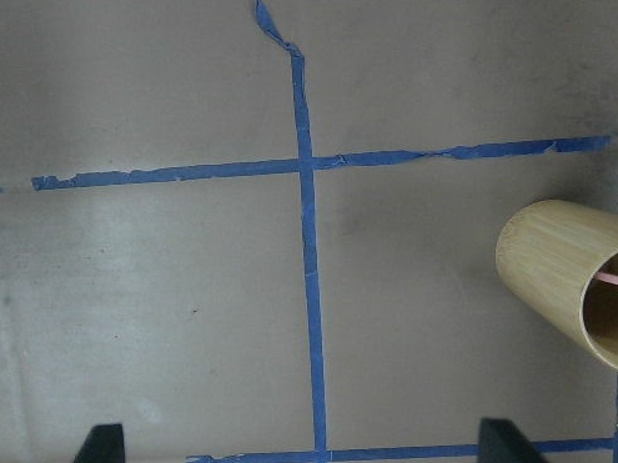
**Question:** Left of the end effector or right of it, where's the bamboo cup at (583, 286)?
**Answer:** right

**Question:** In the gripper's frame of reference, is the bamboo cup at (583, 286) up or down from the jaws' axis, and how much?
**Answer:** 0.5 inches up

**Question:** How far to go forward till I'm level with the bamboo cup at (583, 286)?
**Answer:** roughly 5.9 inches

